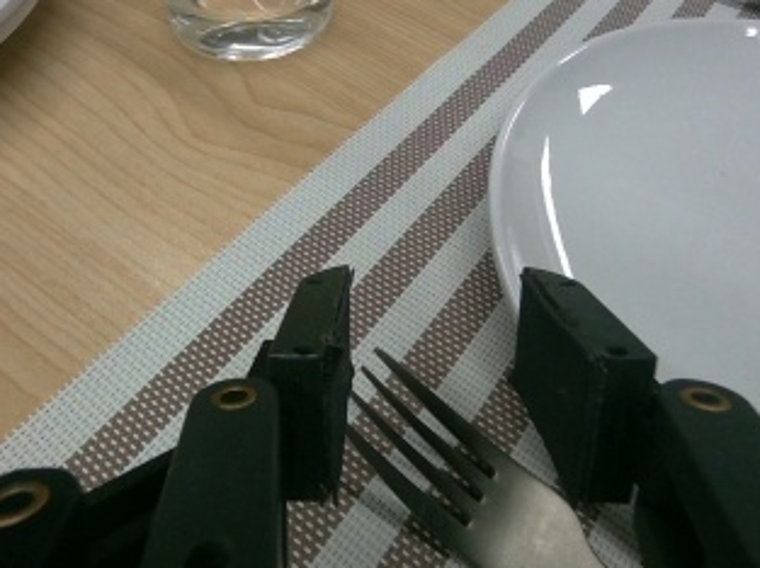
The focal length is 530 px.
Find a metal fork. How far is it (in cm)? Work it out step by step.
Pixel: (506, 525)
Edge pixels: (427, 530), (495, 448)
Span in pixels = √((495 - 427)² + (530 - 448)²) = 107 px
Actual span ≈ 2.4 cm
Depth = focal length × actual span / span in pixels = 530 × 2.4 / 107 = 11.9 cm
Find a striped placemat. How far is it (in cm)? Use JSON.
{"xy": [384, 212], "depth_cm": 16.0}
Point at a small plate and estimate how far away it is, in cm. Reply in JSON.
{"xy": [700, 161], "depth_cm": 17.2}
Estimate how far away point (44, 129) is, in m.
0.171
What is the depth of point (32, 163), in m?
0.164
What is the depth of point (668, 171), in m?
0.169
